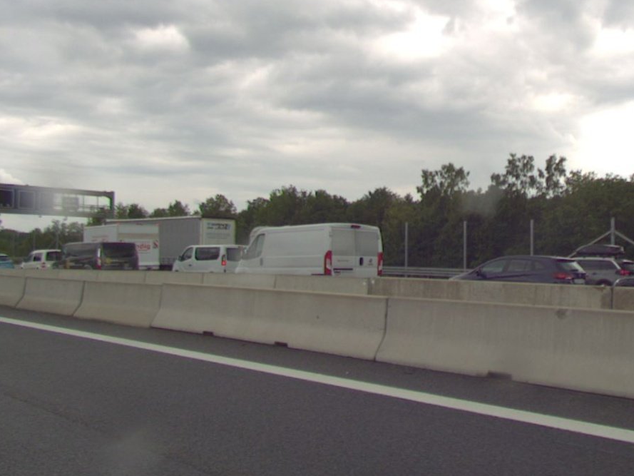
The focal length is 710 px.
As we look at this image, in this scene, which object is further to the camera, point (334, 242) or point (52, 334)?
point (334, 242)

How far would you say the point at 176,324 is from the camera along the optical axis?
12.9 m

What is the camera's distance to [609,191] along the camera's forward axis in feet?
224

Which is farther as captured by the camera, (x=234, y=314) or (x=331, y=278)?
(x=331, y=278)

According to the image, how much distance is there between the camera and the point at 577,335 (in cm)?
692

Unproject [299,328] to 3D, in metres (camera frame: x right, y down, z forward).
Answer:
(-0.22, 1.27, 10.46)

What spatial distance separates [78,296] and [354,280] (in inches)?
232

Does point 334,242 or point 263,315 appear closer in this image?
point 263,315

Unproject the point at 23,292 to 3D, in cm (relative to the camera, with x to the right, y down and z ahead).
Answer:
(-711, 130, 1925)

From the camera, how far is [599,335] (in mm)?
6702

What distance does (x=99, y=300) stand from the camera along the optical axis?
1573cm

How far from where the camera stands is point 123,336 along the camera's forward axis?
12449 millimetres

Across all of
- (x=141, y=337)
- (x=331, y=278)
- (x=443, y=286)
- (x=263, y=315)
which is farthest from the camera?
(x=331, y=278)

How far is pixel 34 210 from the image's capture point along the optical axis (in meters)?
81.8

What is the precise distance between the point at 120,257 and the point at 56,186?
55.4m

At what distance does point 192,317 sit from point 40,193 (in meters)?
74.5

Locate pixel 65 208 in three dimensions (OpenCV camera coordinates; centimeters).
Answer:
(-2678, -320, 8388)

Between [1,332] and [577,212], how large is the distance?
61.8 m

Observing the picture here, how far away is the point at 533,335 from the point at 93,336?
25.3ft

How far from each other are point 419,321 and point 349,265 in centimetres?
1026

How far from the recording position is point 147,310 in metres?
14.0

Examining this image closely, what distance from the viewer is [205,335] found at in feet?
39.8

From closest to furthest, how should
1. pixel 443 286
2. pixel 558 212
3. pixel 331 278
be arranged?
1. pixel 443 286
2. pixel 331 278
3. pixel 558 212
